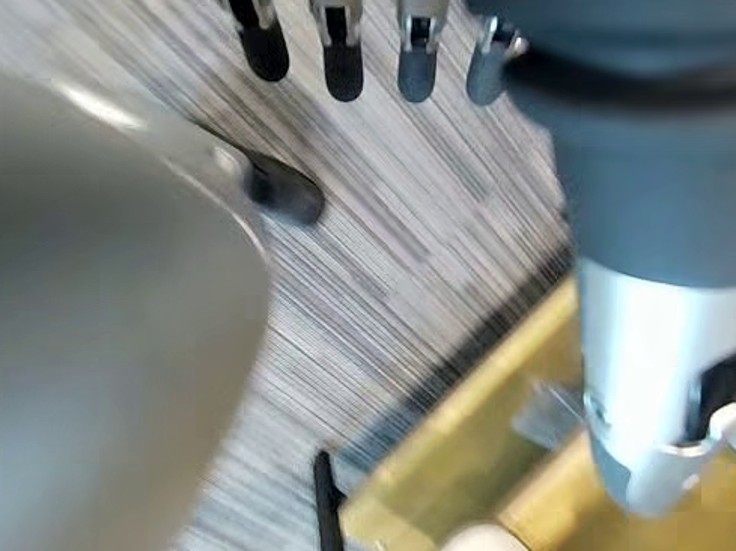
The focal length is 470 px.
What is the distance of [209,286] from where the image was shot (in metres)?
0.192

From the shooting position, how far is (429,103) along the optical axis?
63.2 centimetres

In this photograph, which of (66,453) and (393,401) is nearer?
(66,453)

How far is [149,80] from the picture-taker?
0.556 metres

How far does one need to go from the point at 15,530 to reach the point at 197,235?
10.4cm

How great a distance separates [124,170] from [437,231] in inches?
21.69

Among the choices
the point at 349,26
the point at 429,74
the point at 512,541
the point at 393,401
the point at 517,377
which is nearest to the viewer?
the point at 349,26

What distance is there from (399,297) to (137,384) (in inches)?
21.47

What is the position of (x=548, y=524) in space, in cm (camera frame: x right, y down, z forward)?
(19.5, 26.9, 50.0)

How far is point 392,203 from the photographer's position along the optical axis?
65.6cm

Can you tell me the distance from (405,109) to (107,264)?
1.768ft

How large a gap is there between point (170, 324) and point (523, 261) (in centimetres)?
63.6

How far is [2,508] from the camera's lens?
0.419 ft

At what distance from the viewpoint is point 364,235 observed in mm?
659

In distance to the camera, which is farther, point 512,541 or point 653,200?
point 512,541

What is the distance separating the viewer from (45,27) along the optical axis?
52.5 cm

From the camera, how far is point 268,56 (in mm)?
149

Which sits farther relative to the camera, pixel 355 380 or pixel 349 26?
pixel 355 380

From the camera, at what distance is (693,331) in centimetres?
7.6

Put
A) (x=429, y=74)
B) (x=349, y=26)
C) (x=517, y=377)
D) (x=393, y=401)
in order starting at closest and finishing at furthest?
(x=349, y=26)
(x=429, y=74)
(x=517, y=377)
(x=393, y=401)

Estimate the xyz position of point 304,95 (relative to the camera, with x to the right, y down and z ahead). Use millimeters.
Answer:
(-78, -225, 596)

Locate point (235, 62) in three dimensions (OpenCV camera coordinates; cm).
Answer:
(-15.5, -25.1, 56.8)

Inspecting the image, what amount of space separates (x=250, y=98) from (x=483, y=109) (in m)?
0.313
